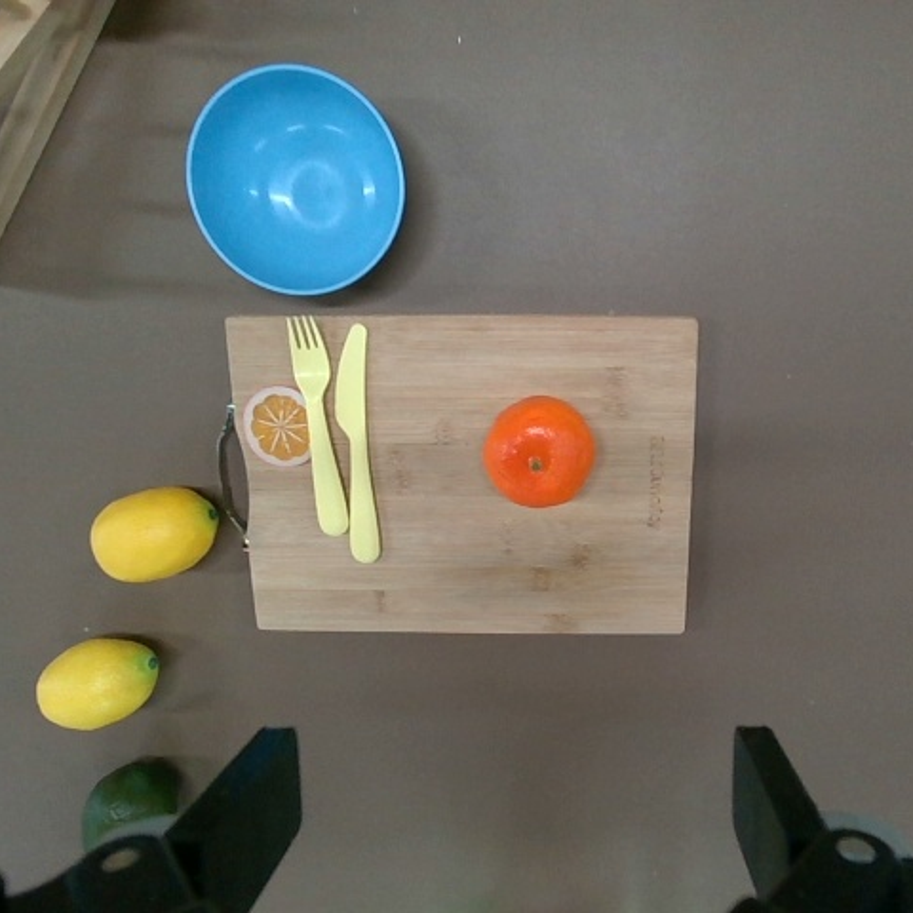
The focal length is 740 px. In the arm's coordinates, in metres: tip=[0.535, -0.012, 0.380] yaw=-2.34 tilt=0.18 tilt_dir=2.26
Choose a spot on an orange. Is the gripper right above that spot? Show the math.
Orange: at (541, 451)
Where the gripper would land: (558, 429)
Gap right in the image ≈ -0.011 m
Gap up in the image ≈ -0.013 m
Image right, in the arm's axes = (cos(yaw), sin(yaw)) = (cos(-2.34), sin(-2.34)) = (-0.696, -0.718)
Image up, in the arm's axes = (-sin(yaw), cos(yaw)) = (0.718, -0.696)
Move = gap right * image right + gap up * image up = -0.011 * (-0.696, -0.718) + (-0.013) * (0.718, -0.696) = (-0.002, 0.017) m
New position = tip + move = (0.535, -0.012) + (-0.002, 0.017) = (0.533, 0.005) m
Distance to move = sqrt((-0.002)^2 + 0.017^2) = 0.017 m
Lined up (within 0.02 m)? 0.017 < 0.02, so yes
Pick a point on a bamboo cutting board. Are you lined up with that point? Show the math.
Bamboo cutting board: at (472, 562)
Where the gripper would land: (558, 429)
Gap right in the image ≈ -0.068 m
Gap up in the image ≈ -0.111 m
Image right, in the arm's axes = (cos(yaw), sin(yaw)) = (cos(-2.34), sin(-2.34)) = (-0.696, -0.718)
Image up, in the arm's axes = (-sin(yaw), cos(yaw)) = (0.718, -0.696)
Move = gap right * image right + gap up * image up = -0.068 * (-0.696, -0.718) + (-0.111) * (0.718, -0.696) = (-0.032, 0.126) m
New position = tip + move = (0.535, -0.012) + (-0.032, 0.126) = (0.503, 0.114) m
Distance to move = sqrt((-0.032)^2 + 0.126^2) = 0.130 m
Lined up (within 0.02 m)? 0.130 >= 0.02, so no
